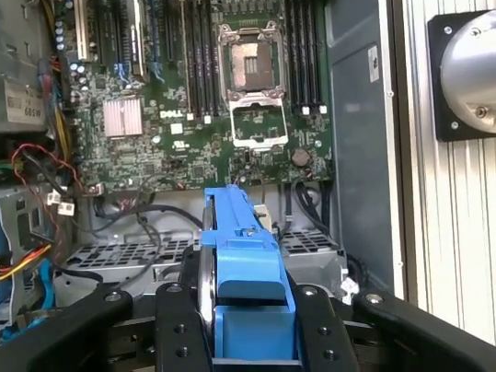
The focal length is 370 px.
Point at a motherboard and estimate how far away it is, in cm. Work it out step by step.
Pixel: (190, 45)
Endpoints: (64, 68), (325, 52)
Span in pixels = √((325 − 64)² + (68 − 52)²) = 261 px
Physical span ≈ 31.6 cm
Depth = focal length × physical span ÷ span in pixels = 370 × 31.6 ÷ 261 = 44.8 cm
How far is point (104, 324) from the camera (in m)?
0.098
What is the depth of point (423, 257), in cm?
47.1
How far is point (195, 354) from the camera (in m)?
0.079
